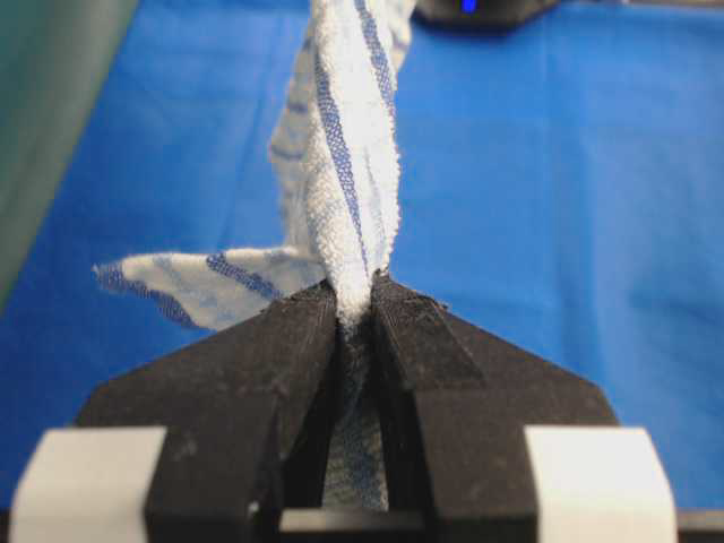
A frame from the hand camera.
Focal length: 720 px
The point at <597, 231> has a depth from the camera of 0.600 m.
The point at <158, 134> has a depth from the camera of 0.673 m.
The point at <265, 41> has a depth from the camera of 0.751 m.
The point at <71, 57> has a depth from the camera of 0.670 m.
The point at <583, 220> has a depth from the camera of 0.607 m.
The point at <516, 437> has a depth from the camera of 0.083 m.
